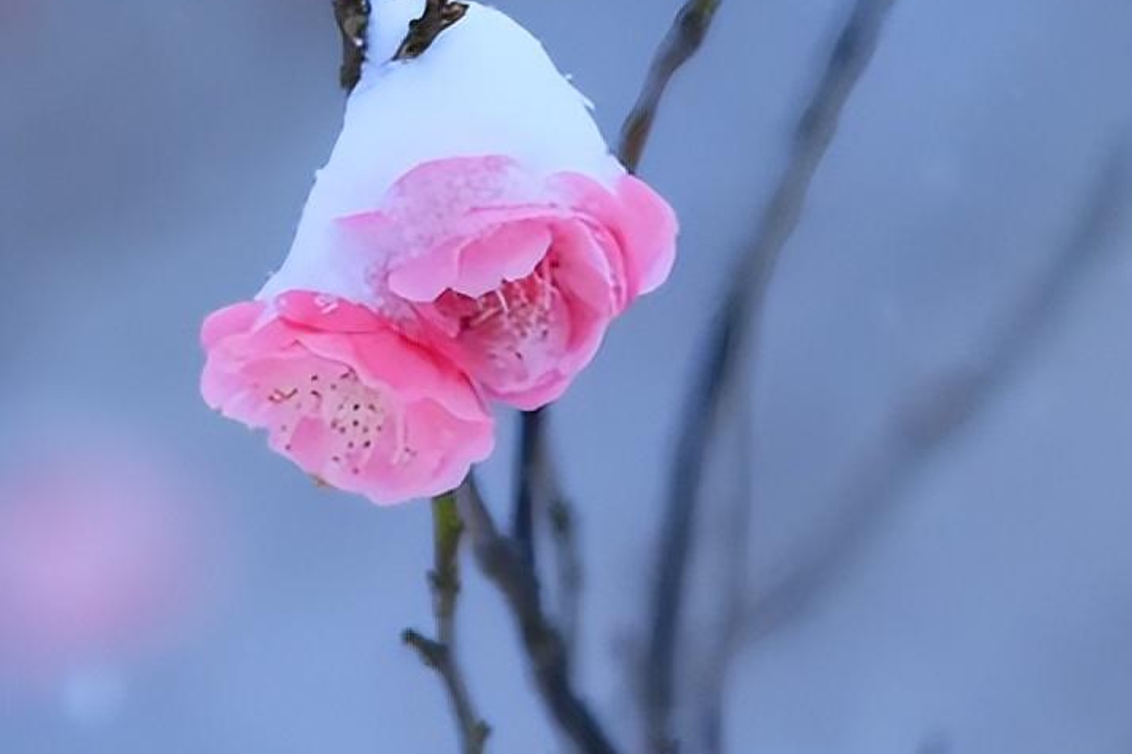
Distance of the slender stem at pixel (694, 2) relative to the white snow at pixel (438, 124) (centimetres)? Digits only. Answer: 2.8
Guess how far the slender stem at pixel (694, 2) is from the lens. Report lengths in centimetres. Digits only. Answer: 21.3
